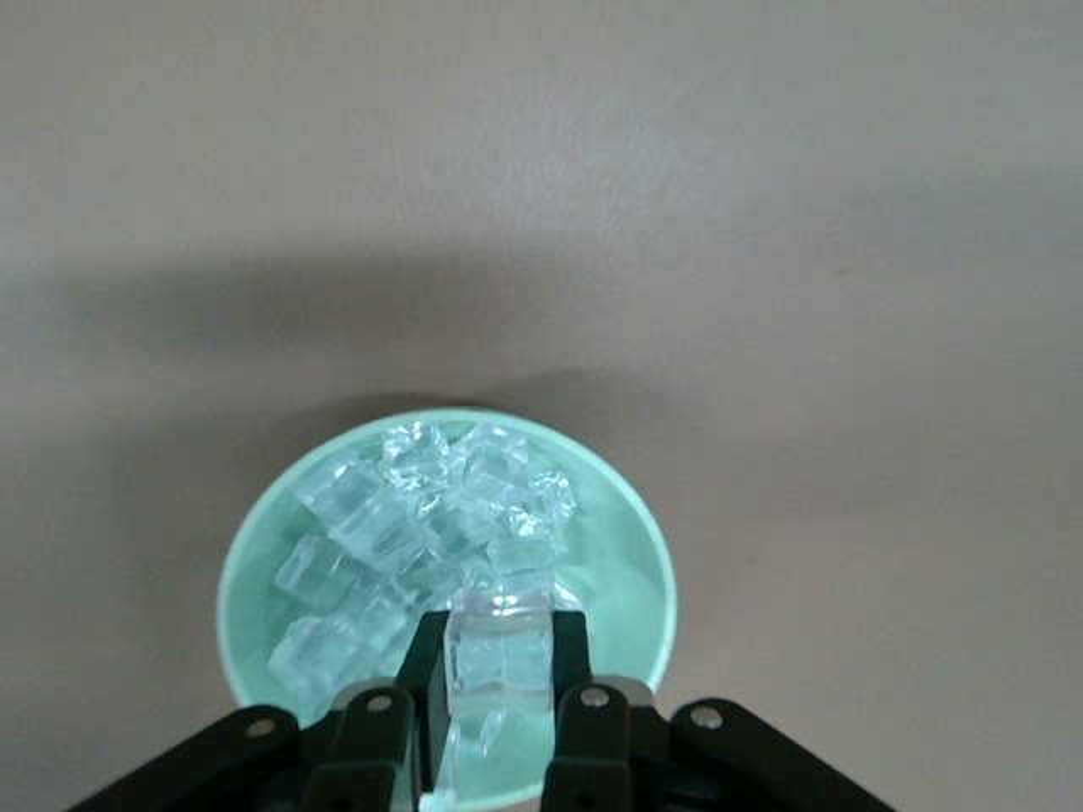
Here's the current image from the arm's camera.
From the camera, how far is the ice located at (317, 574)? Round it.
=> 20 centimeters
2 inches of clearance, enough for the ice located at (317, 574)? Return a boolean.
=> true
